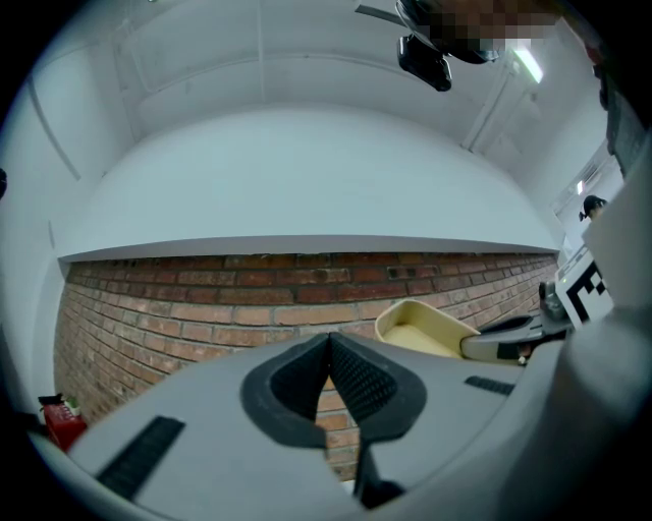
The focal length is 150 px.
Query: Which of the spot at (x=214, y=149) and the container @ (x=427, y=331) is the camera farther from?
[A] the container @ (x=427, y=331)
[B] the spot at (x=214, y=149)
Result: B
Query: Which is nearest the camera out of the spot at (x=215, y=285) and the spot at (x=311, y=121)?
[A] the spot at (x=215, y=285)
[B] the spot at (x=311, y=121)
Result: A
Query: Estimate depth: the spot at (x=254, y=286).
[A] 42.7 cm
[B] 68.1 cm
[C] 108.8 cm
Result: A
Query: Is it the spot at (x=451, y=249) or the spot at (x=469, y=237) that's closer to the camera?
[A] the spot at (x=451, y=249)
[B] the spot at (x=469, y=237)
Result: B
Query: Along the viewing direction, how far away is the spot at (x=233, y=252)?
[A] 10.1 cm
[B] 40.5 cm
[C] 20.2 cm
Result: B
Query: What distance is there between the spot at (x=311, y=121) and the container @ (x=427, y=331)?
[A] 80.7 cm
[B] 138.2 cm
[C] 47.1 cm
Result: A
